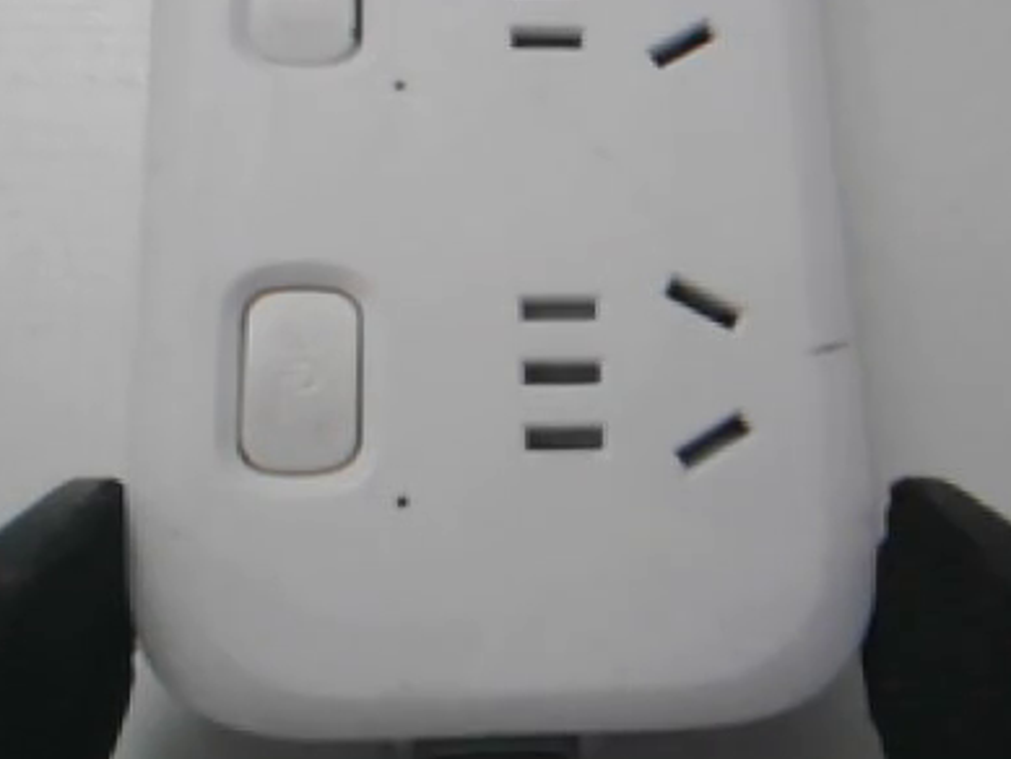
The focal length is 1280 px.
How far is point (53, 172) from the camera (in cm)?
15.8
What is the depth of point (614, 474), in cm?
12.1
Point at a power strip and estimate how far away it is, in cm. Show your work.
Pixel: (500, 411)
Edge pixels: (146, 227), (838, 227)
Size in the image = 838 - 146 = 692 px
True size ~ 7.0 cm
Distance from the camera = focal length * true size / size in the image = 1280 * 7.0 / 692 = 12.9 cm
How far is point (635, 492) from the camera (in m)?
0.121
